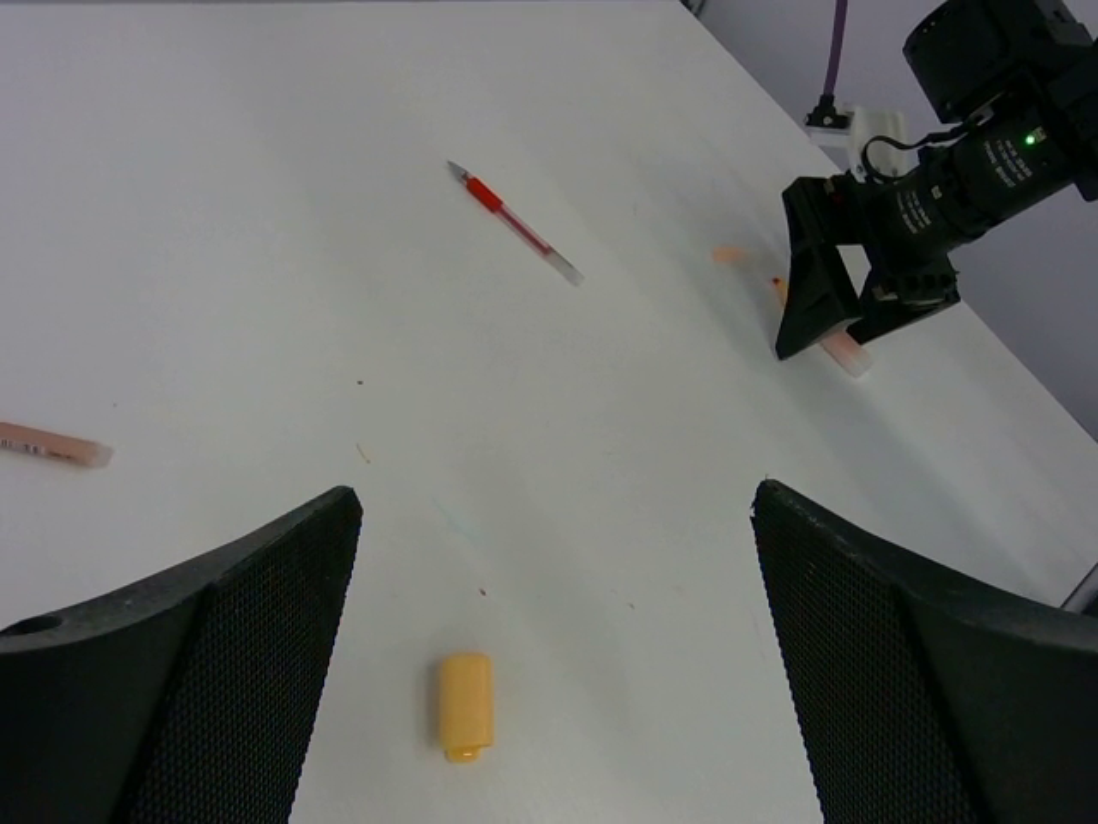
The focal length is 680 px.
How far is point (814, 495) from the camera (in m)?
0.447
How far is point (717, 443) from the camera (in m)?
0.443
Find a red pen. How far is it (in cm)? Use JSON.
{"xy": [474, 187], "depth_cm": 48.8}
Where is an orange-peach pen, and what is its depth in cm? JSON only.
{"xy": [21, 438], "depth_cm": 30.4}
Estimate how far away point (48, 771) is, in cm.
6.2
